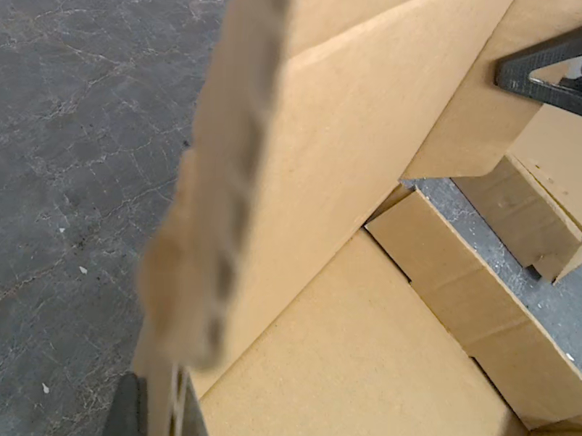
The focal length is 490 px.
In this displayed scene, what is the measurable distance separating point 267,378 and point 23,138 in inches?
7.55

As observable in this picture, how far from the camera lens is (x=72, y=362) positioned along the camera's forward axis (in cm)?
23.3

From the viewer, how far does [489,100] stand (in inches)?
11.38

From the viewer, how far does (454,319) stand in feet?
1.310

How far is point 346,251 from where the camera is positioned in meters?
0.376

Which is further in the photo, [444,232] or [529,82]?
[444,232]

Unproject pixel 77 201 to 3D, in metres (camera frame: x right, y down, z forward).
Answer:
(-0.125, -0.007, 0.269)

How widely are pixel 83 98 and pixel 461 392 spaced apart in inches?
12.16

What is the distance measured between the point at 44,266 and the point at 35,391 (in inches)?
2.23

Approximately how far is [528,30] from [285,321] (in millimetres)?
193

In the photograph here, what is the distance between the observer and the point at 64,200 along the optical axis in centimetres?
26.4

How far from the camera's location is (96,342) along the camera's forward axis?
0.803ft

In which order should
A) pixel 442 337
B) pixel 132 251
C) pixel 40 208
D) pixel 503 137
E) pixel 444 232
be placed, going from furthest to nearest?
pixel 442 337 → pixel 444 232 → pixel 503 137 → pixel 132 251 → pixel 40 208

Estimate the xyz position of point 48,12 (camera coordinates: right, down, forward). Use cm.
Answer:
(-17.6, -14.0, 31.3)

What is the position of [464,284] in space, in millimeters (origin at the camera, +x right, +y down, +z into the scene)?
(109, 37, 385)

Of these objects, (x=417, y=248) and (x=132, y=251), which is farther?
(x=417, y=248)

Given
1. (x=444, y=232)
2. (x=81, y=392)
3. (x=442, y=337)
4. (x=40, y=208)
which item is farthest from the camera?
(x=442, y=337)

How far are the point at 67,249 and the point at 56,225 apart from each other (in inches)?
0.57

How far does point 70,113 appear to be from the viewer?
0.953 ft

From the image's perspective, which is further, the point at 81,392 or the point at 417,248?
the point at 417,248

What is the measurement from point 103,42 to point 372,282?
254mm

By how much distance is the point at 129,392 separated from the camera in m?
0.088

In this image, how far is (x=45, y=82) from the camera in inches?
11.34
